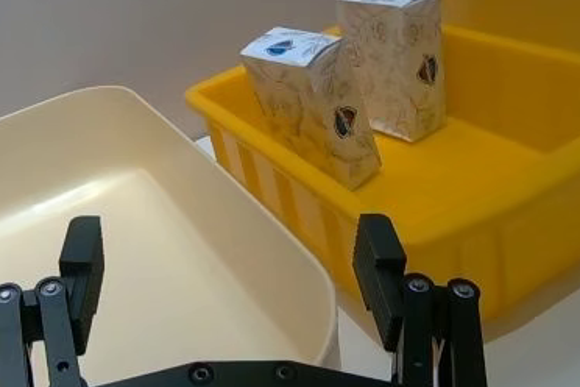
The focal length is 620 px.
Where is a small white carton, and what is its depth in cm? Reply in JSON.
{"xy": [309, 97], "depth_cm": 35.5}
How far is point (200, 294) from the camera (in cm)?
34.6
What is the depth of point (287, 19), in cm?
53.3
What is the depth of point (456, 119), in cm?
43.6
